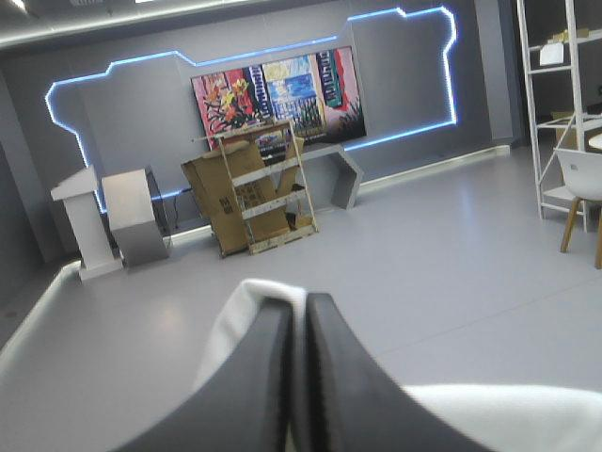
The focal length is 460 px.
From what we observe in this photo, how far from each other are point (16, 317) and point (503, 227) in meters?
4.27

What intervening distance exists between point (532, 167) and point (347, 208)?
2.18 m

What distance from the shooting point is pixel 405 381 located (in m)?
2.27

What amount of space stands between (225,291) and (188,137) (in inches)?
89.92

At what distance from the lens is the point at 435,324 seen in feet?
8.88

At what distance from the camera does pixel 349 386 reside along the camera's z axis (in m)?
0.07

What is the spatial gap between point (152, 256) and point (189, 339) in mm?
2035

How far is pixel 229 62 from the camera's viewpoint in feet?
18.08

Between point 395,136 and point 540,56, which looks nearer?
point 540,56

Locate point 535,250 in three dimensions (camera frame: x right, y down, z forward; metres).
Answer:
(1.699, 0.337, 3.354)

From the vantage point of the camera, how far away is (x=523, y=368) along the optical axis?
7.116ft

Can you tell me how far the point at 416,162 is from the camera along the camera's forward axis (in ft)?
20.53

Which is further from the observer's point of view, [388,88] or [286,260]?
[388,88]

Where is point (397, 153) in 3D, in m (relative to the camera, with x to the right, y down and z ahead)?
(1.326, -0.652, 6.195)

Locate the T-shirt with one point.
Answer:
(235, 330)

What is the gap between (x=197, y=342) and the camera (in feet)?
10.35

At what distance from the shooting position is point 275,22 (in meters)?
5.60
